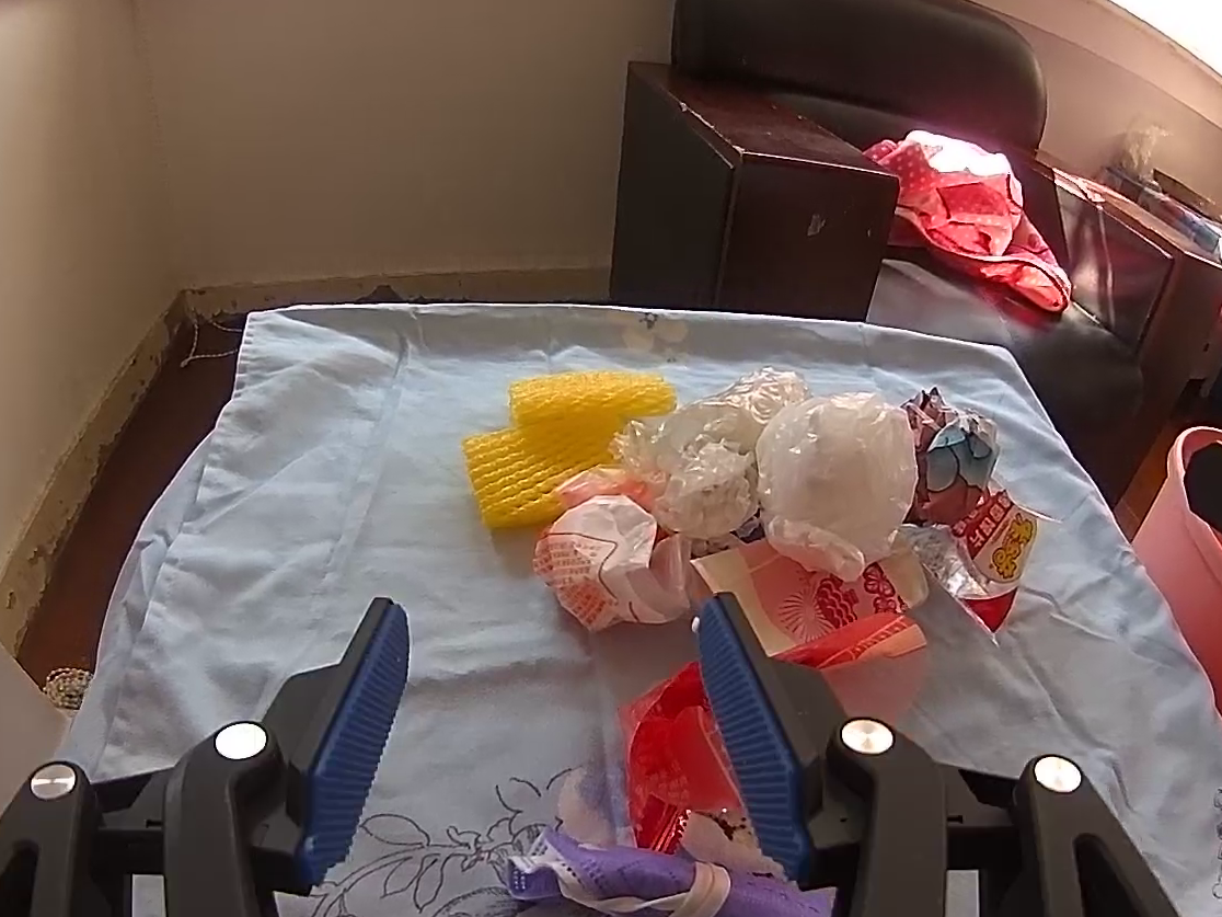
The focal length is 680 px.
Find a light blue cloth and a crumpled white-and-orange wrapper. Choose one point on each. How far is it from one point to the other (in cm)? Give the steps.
Light blue cloth: at (345, 488), depth ≈ 30.6 cm
Crumpled white-and-orange wrapper: at (602, 564), depth ≈ 22.7 cm
Difference across the image ≈ 11.7 cm
Depth difference = 30.6 − 22.7 = 7.9 cm
Distance = √(difference across the image² + depth difference²) = √(11.7² + 7.9²) = 14.1 cm
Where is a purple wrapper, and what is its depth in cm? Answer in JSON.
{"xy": [669, 884], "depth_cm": 14.4}
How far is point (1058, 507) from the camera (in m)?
0.310
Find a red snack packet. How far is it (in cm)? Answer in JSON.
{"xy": [673, 751], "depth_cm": 15.0}
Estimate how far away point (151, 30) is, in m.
0.938
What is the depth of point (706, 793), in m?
0.144
